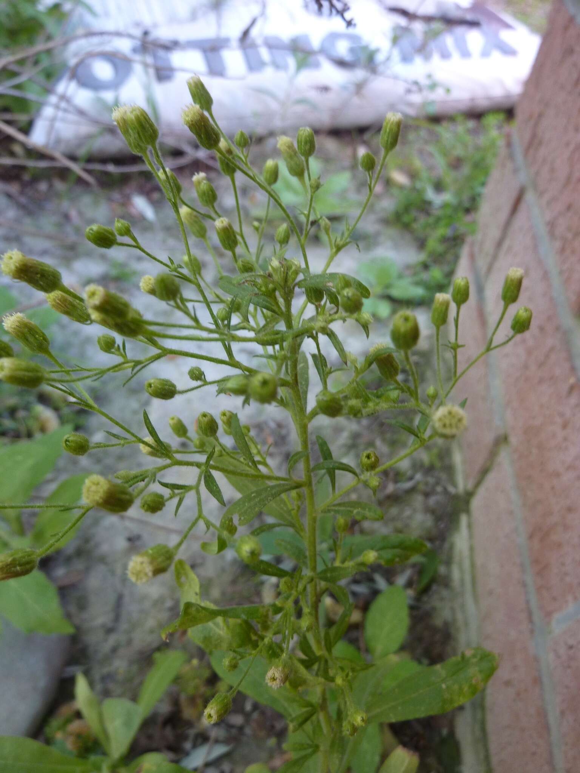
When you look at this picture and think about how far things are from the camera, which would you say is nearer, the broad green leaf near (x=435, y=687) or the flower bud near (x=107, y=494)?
the flower bud
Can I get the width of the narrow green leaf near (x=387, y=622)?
12 mm
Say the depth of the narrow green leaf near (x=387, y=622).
196 mm
